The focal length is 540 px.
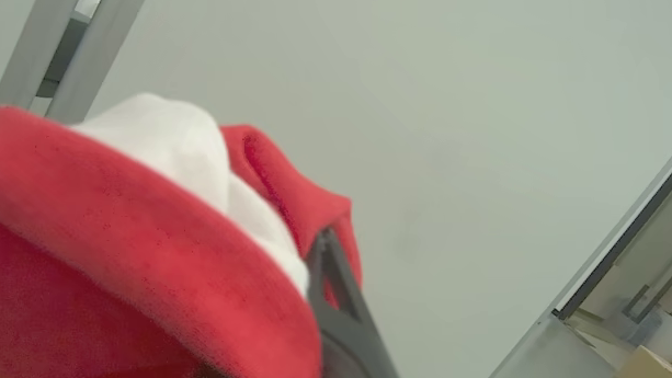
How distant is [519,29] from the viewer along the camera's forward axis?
779 millimetres

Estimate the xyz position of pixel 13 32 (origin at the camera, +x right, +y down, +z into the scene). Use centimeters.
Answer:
(-31.2, -15.3, 49.0)

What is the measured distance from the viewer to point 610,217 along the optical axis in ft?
3.640

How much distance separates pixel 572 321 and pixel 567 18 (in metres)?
3.749

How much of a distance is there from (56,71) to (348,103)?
35.0 centimetres

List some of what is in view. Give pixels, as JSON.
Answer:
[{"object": "red garment", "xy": [69, 272]}]

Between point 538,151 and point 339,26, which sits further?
point 538,151

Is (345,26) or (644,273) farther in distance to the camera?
(644,273)

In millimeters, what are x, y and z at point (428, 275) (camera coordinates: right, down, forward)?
(156, 149, 943)

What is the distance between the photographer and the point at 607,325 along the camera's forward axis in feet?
14.369

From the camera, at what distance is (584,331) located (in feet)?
13.388

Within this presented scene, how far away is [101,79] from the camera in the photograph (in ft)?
1.801

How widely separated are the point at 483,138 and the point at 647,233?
394.8 centimetres

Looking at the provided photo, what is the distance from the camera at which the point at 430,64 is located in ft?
2.413

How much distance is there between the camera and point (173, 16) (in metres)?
0.554

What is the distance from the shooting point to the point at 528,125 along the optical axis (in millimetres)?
881

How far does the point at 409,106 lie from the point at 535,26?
0.218 m

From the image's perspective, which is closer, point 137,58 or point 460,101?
point 137,58
